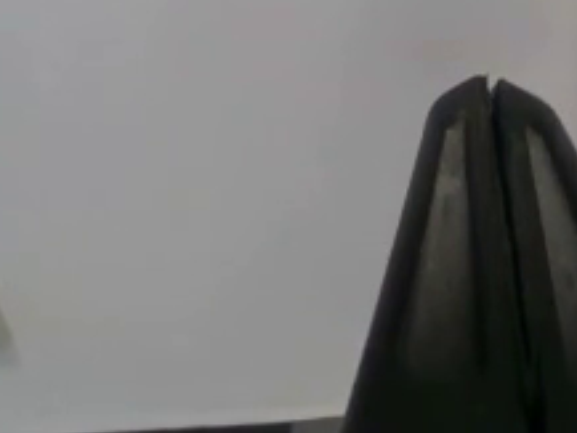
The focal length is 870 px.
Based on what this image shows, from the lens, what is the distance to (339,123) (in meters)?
0.649

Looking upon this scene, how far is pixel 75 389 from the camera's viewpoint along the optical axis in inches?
34.34

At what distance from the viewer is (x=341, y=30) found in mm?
595

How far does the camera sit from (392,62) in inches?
24.01

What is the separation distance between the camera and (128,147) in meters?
0.667

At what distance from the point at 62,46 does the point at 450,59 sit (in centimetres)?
26.8

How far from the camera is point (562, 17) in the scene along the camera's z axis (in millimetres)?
579

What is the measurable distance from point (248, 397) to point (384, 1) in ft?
1.502

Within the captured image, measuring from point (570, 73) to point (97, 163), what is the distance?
361 mm

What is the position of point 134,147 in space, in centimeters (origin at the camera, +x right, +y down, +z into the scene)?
(-11.3, -5.3, 66.7)

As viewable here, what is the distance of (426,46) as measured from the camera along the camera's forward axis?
0.600 m

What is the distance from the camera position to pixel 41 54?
61.4 cm

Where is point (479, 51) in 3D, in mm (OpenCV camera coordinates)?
(137, -118, 602)

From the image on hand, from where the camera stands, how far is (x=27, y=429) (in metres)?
0.913

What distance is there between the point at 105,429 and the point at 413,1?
1.833ft

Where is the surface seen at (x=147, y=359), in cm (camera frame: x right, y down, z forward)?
(-12.7, 13.1, 84.3)

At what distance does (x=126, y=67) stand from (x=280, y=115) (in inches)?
4.47
